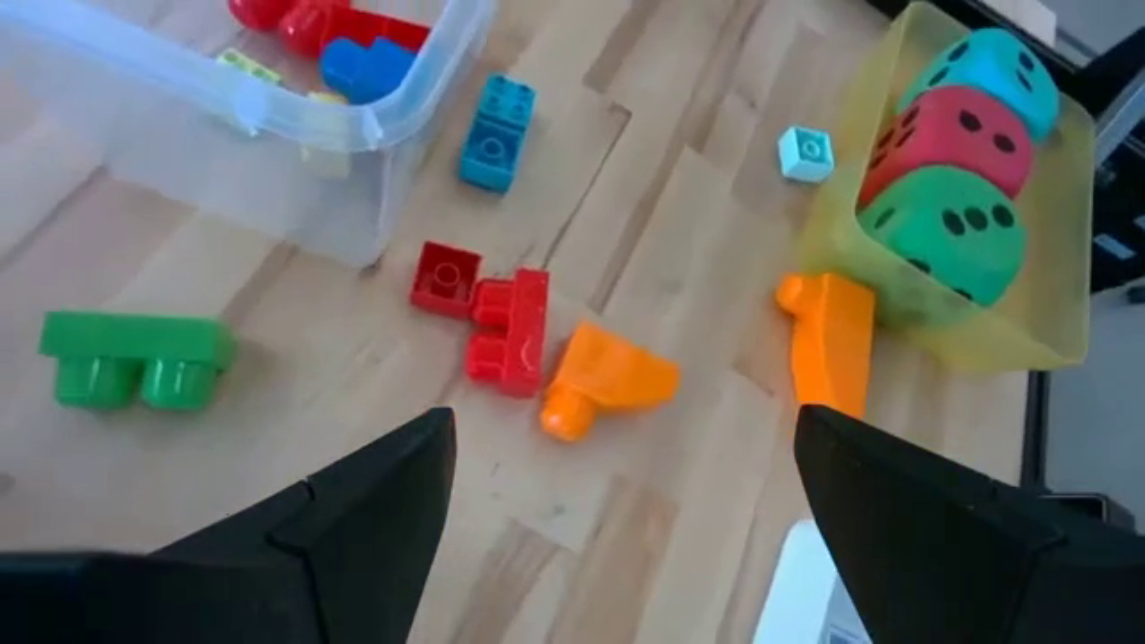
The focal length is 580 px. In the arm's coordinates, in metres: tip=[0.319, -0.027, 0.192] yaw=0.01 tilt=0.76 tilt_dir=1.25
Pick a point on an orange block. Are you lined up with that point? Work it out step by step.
Orange block: pixel (614, 378)
Where the gripper would land, going straight down: (479, 503)
Gap right in the image: about 0.064 m
Gap up in the image: about 0.062 m
Image right, in the arm's axes = (cos(yaw), sin(yaw)) = (cos(0.01), sin(0.01)) = (1.000, 0.010)
Image up, in the arm's axes = (-sin(yaw), cos(yaw)) = (-0.010, 1.000)
Move = gap right * image right + gap up * image up = 0.064 * (1.000, 0.010) + 0.062 * (-0.010, 1.000) = (0.063, 0.063) m
Goal = tip + move = (0.319, -0.027) + (0.063, 0.063) = (0.382, 0.036) m
Distance to move = sqrt(0.063^2 + 0.063^2) = 0.089 m
Lined up (within 0.02 m)? 0.089 >= 0.02, so no
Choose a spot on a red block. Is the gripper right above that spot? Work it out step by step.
Red block: pixel (448, 265)
Where the gripper would land, going straight down: (479, 503)
Gap right in the image: about -0.026 m
Gap up in the image: about 0.120 m
Image right, in the arm's axes = (cos(yaw), sin(yaw)) = (cos(0.01), sin(0.01)) = (1.000, 0.010)
Image up, in the arm's axes = (-sin(yaw), cos(yaw)) = (-0.010, 1.000)
Move = gap right * image right + gap up * image up = -0.026 * (1.000, 0.010) + 0.120 * (-0.010, 1.000) = (-0.027, 0.120) m
Goal = tip + move = (0.319, -0.027) + (-0.027, 0.120) = (0.292, 0.093) m
Distance to move = sqrt((-0.027)^2 + 0.120^2) = 0.123 m
Lined up (within 0.02 m)? 0.123 >= 0.02, so no
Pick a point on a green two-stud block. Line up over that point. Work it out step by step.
Green two-stud block: pixel (126, 355)
Where the gripper would land, going straight down: (479, 503)
Gap right in the image: about -0.158 m
Gap up in the image: about 0.056 m
Image right, in the arm's axes = (cos(yaw), sin(yaw)) = (cos(0.01), sin(0.01)) = (1.000, 0.010)
Image up, in the arm's axes = (-sin(yaw), cos(yaw)) = (-0.010, 1.000)
Move = gap right * image right + gap up * image up = -0.158 * (1.000, 0.010) + 0.056 * (-0.010, 1.000) = (-0.159, 0.054) m
Goal = tip + move = (0.319, -0.027) + (-0.159, 0.054) = (0.160, 0.027) m
Distance to move = sqrt((-0.159)^2 + 0.054^2) = 0.168 m
Lined up to begin with (within 0.02 m)? 0.168 >= 0.02, so no
